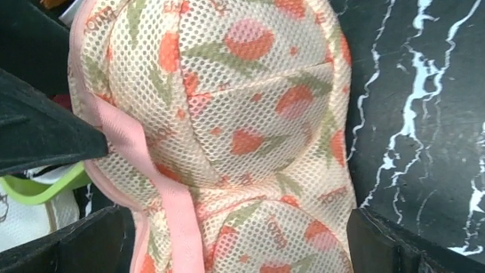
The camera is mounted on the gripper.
> Current distance from fingertips to the laundry bag at pixel column 234, row 131? Give it in centimeters.
The laundry bag at pixel column 234, row 131 is 7.3 cm away.
